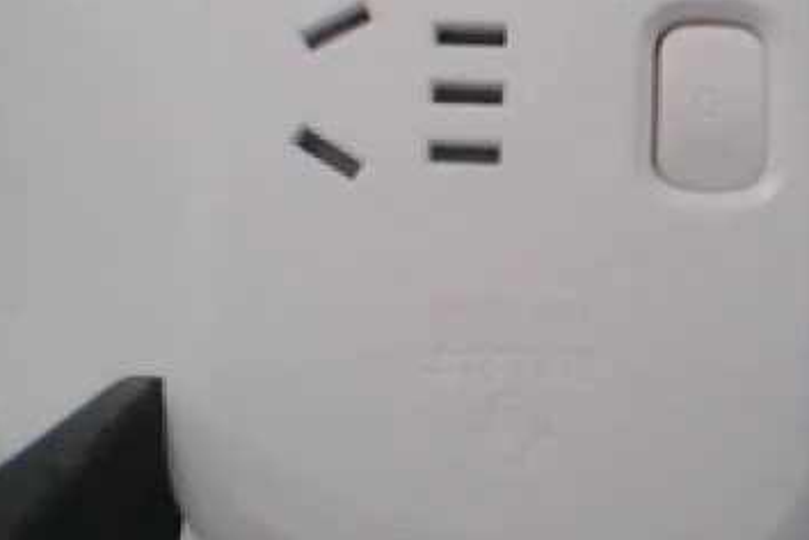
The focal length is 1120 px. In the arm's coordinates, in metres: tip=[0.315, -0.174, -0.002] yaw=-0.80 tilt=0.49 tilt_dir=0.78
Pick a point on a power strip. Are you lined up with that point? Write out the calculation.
Power strip: at (519, 339)
Spot straight below the gripper: (514, 498)
Offset right in the picture ≈ 0.001 m
Offset up in the picture ≈ 0.017 m
Picture right, in the arm's axes = (cos(yaw), sin(yaw)) = (cos(-0.80), sin(-0.80)) = (0.697, -0.717)
Picture up, in the arm's axes = (-sin(yaw), cos(yaw)) = (0.717, 0.697)
Move = offset right * picture right + offset up * picture up = 0.001 * (0.697, -0.717) + 0.017 * (0.717, 0.697) = (0.013, 0.011) m
New position = tip + move = (0.315, -0.174) + (0.013, 0.011) = (0.328, -0.163) m
Distance to move = sqrt(0.013^2 + 0.011^2) = 0.017 m
Lined up (within 0.02 m)? 0.017 < 0.02, so yes
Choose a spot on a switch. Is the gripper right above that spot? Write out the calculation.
Switch: at (709, 65)
Spot straight below the gripper: (514, 498)
Offset right in the picture ≈ 0.020 m
Offset up in the picture ≈ 0.045 m
Picture right, in the arm's axes = (cos(yaw), sin(yaw)) = (cos(-0.80), sin(-0.80)) = (0.697, -0.717)
Picture up, in the arm's axes = (-sin(yaw), cos(yaw)) = (0.717, 0.697)
Move = offset right * picture right + offset up * picture up = 0.020 * (0.697, -0.717) + 0.045 * (0.717, 0.697) = (0.046, 0.017) m
New position = tip + move = (0.315, -0.174) + (0.046, 0.017) = (0.361, -0.157) m
Distance to move = sqrt(0.046^2 + 0.017^2) = 0.049 m
Lined up (within 0.02 m)? 0.049 >= 0.02, so no
